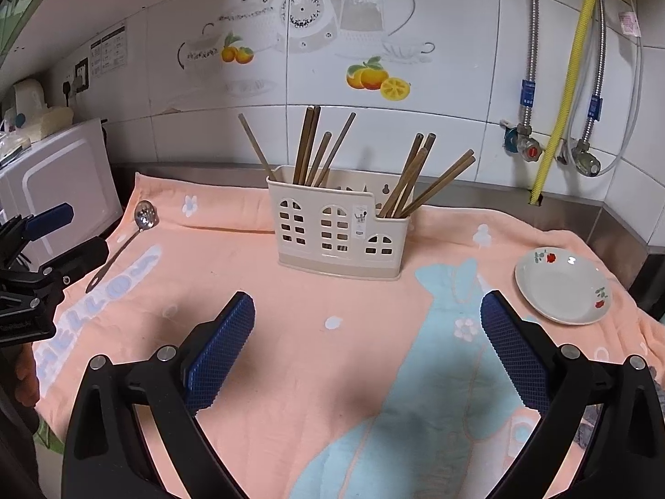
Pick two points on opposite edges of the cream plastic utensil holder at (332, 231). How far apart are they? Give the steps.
True size ≈ 18.6 cm
Edges: (273, 217), (407, 228)
Size in pixels = √((407 − 273)² + (228 − 217)²) = 134 px
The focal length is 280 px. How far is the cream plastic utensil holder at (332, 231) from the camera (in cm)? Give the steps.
Distance from the camera = focal length × true size ÷ size in pixels = 280 × 18.6 ÷ 134 = 38.9 cm
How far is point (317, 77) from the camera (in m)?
0.404
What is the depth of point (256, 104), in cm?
43.2
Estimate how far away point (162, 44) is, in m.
0.368
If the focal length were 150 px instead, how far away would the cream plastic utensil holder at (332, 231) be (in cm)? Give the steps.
Distance from the camera = focal length × true size ÷ size in pixels = 150 × 18.6 ÷ 134 = 20.8 cm
